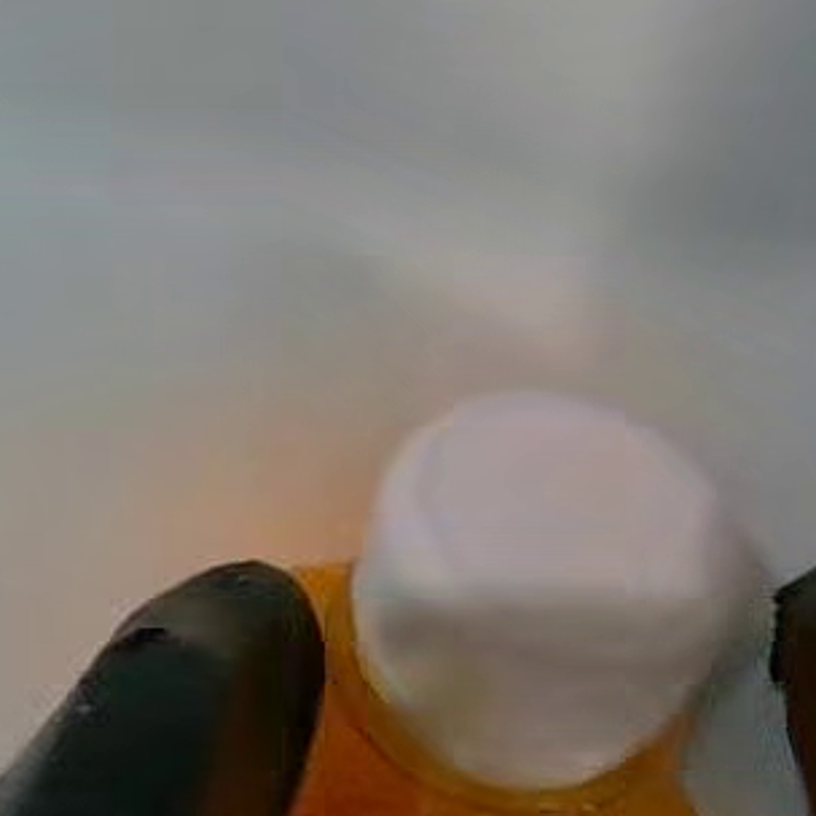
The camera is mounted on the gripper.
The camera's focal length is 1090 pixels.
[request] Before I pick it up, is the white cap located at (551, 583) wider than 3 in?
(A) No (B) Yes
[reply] A
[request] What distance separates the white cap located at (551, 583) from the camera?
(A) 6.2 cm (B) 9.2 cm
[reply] B
